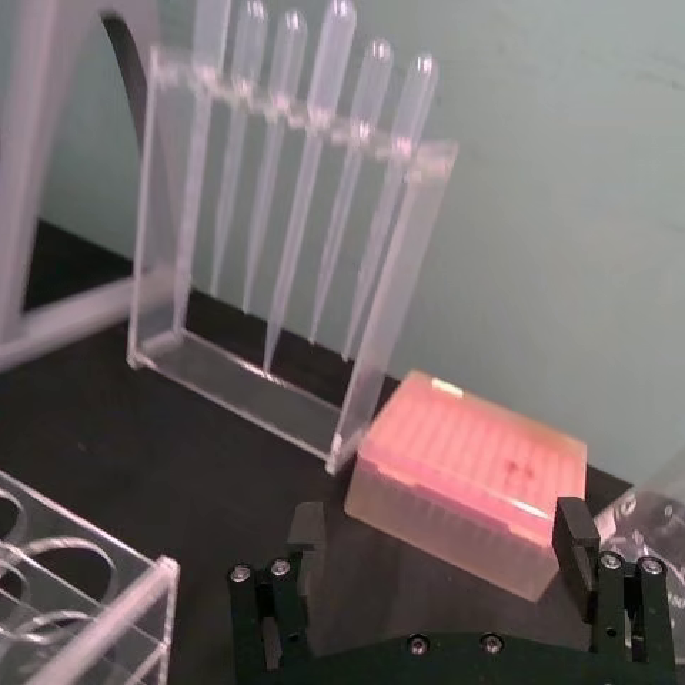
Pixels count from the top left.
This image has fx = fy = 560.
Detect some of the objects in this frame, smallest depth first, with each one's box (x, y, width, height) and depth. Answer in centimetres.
1. clear plastic pipette: [263, 0, 94, 371]; 25.3 cm
2. clear plastic pipette: [342, 54, 96, 306]; 25.8 cm
3. clear plastic pipette: [308, 40, 86, 304]; 25.9 cm
4. clear plastic pipette: [243, 10, 64, 303]; 26.1 cm
5. clear plastic pipette: [210, 0, 57, 297]; 26.8 cm
6. pink pipette tip box: [345, 371, 242, 230]; 27.6 cm
7. clear plastic pipette: [173, 0, 58, 333]; 27.6 cm
8. clear pipette stand: [128, 0, 329, 474]; 30.0 cm

